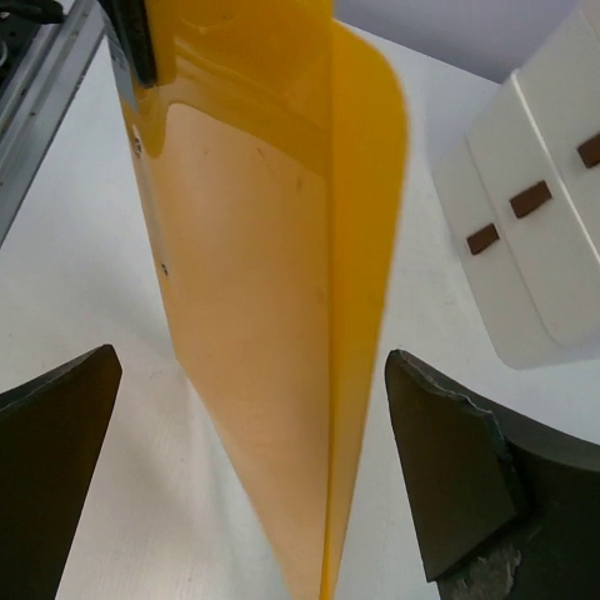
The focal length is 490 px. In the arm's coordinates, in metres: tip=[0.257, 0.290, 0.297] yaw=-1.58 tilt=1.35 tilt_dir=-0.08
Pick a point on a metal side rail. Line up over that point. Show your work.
Metal side rail: at (14, 144)
Spot straight below the gripper: (155, 471)
Offset right in the image ~ -0.169 m
Offset up in the image ~ 0.299 m
Image right, in the arm's axes = (cos(yaw), sin(yaw)) = (cos(-1.58), sin(-1.58)) = (-0.009, -1.000)
Image up, in the arm's axes = (-sin(yaw), cos(yaw)) = (1.000, -0.009)
Move = offset right * image right + offset up * image up = -0.169 * (-0.009, -1.000) + 0.299 * (1.000, -0.009) = (0.301, 0.166) m
Goal = tip + move = (0.257, 0.290) + (0.301, 0.166) = (0.558, 0.456) m
Distance to move = sqrt(0.301**2 + 0.166**2) = 0.344 m
Lined up already (within 0.02 m)? 0.344 >= 0.02, so no
